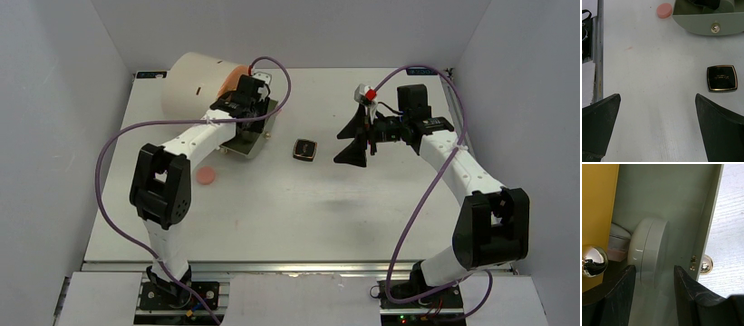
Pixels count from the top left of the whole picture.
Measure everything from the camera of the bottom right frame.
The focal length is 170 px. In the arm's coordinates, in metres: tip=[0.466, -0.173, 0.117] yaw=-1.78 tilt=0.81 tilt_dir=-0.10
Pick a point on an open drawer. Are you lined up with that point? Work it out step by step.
Open drawer: pixel (667, 194)
Where the gripper would land if lowered straight down: (654, 267)
Error right in the image: about 0.006 m
Error up in the image: about 0.083 m
Image right, in the arm's axes = (cos(yaw), sin(yaw)) = (cos(-1.78), sin(-1.78)) = (-0.208, -0.978)
Image up, in the arm's axes = (-sin(yaw), cos(yaw)) = (0.978, -0.208)
Move = error right * image right + error up * image up = 0.006 * (-0.208, -0.978) + 0.083 * (0.978, -0.208) = (0.080, -0.023) m
New position = tip + move = (0.466, -0.173) + (0.080, -0.023) = (0.546, -0.196) m
Length of the move = sqrt(0.080^2 + (-0.023)^2) = 0.083 m
Lined up (within 0.02 m)? 0.083 >= 0.02, so no
